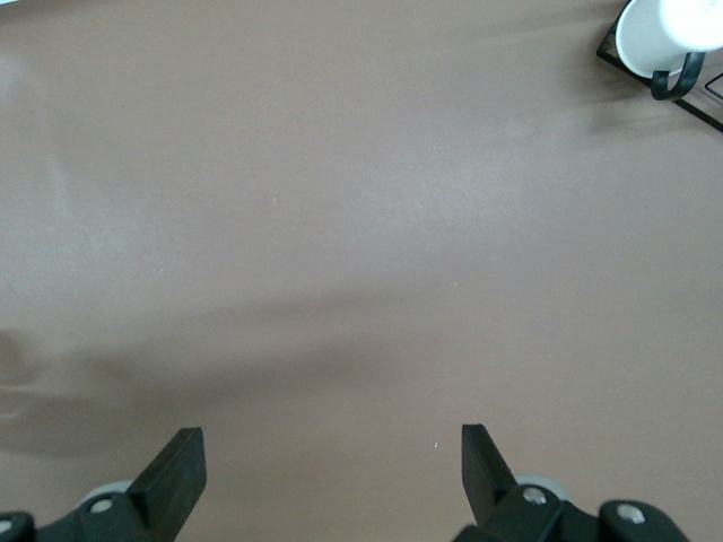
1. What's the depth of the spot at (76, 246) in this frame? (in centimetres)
60.3 cm
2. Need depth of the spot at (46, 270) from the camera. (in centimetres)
60.8 cm
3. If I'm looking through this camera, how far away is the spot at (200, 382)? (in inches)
24.2 in
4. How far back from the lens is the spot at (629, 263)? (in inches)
22.4 in
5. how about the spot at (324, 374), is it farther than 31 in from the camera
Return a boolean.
false
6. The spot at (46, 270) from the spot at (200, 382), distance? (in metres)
0.267 m
